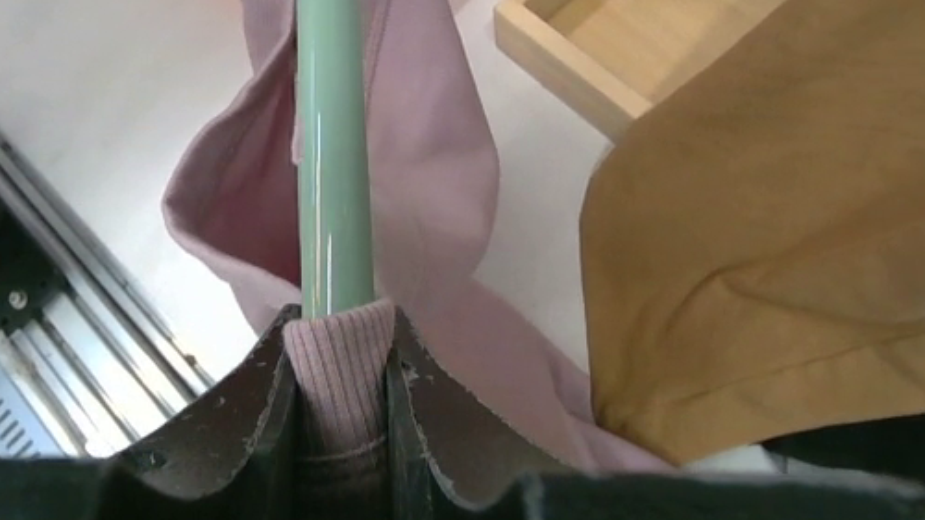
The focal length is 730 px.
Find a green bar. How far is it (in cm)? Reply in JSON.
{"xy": [333, 174], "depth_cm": 11.9}
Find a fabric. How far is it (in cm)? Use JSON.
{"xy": [768, 221], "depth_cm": 38.5}
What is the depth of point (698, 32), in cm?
53.0
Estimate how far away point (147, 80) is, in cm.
62.3
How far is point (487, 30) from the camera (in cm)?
57.3
